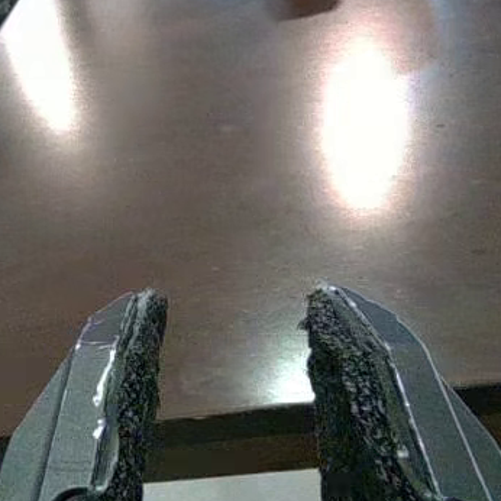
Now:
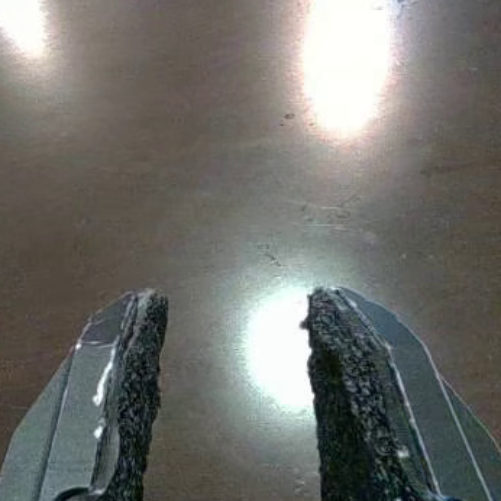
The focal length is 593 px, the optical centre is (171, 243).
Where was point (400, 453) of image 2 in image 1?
on the gripper
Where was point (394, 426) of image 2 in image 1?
on the gripper
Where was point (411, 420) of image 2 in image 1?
on the gripper
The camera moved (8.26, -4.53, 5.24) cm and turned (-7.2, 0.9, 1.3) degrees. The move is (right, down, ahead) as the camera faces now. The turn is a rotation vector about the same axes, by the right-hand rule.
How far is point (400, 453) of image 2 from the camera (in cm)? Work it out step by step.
In image 1: it moves with the camera, so can't triangulate
Depth by eye ≈ 6.9 cm
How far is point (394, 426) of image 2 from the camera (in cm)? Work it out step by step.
In image 1: it moves with the camera, so can't triangulate
Depth by eye ≈ 7.3 cm
